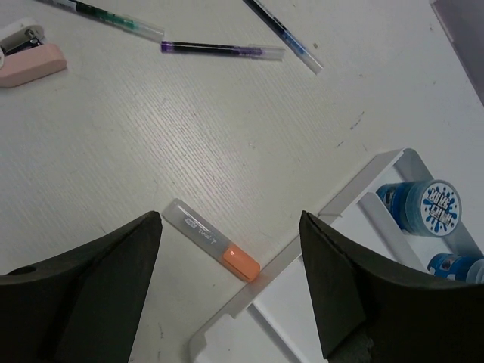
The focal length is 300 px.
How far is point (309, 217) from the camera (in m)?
0.137
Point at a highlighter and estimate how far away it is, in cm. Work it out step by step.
Position in the image: (178, 215)
Edges: (167, 205), (256, 276)
Size in the image = √((256 - 167)² + (276 - 205)²) = 114 px
Actual size ≈ 11.8 cm
Depth = focal length × actual size / size in the image = 300 × 11.8 / 114 = 31.1 cm
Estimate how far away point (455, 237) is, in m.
0.400
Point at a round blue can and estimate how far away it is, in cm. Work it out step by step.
Position in the image: (424, 208)
Edges: (418, 181), (418, 234)
Size in the image = 234 - 181 = 53 px
Actual size ≈ 5.9 cm
Depth = focal length × actual size / size in the image = 300 × 5.9 / 53 = 33.4 cm
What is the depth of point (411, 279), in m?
0.069
